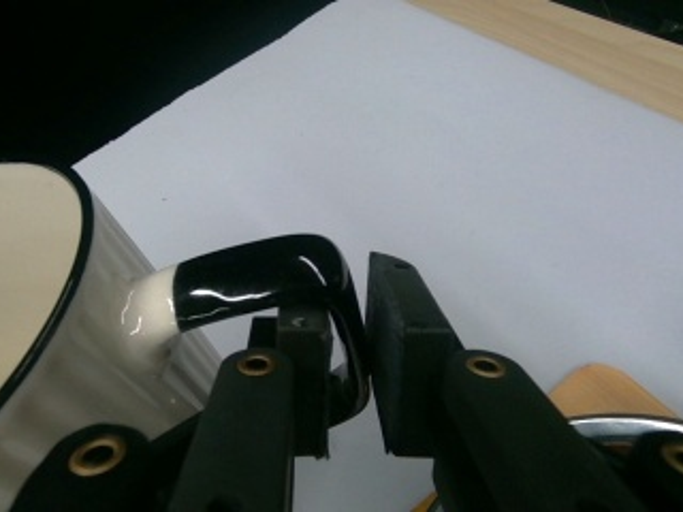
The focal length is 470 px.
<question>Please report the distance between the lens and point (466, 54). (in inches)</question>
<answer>approx. 12.6 in</answer>
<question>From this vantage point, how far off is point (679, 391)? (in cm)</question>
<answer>approx. 18.8 cm</answer>
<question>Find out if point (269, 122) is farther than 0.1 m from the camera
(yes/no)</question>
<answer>yes</answer>
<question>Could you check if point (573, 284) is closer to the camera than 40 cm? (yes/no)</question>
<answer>yes</answer>
